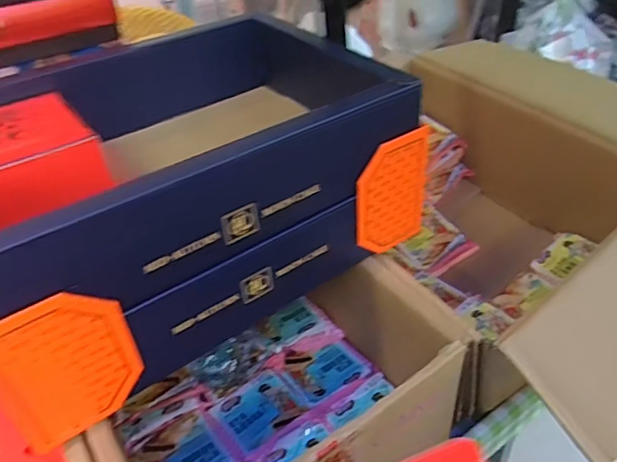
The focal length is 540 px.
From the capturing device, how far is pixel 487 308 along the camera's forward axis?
0.586 meters

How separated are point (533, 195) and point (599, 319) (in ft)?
0.883

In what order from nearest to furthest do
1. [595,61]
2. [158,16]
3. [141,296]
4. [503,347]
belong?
[141,296]
[503,347]
[158,16]
[595,61]

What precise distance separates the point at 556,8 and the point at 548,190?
125.4 centimetres

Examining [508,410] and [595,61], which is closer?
[508,410]

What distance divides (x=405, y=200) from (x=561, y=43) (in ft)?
4.679

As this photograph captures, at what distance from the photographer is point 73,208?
1.111ft

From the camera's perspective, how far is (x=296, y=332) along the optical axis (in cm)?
63.5

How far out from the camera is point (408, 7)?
176.4 centimetres

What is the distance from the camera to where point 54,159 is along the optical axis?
0.429 meters

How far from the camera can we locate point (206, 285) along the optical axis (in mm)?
410

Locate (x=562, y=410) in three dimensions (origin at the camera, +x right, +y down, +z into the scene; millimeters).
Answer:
(206, 146, 420)

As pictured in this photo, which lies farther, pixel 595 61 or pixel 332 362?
pixel 595 61

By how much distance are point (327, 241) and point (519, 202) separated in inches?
14.85

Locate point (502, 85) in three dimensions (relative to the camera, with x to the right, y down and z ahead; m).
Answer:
(0.305, -0.229, 0.824)

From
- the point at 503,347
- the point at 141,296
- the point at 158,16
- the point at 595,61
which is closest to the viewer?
the point at 141,296

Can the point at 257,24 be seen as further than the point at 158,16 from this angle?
No

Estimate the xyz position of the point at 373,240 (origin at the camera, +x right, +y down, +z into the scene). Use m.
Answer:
(0.062, 0.009, 0.504)

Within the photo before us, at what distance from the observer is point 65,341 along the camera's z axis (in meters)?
0.355

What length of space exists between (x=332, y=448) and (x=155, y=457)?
0.820 ft

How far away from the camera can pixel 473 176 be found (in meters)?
0.782

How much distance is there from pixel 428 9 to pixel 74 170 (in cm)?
168.4

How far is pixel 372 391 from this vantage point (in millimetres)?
567
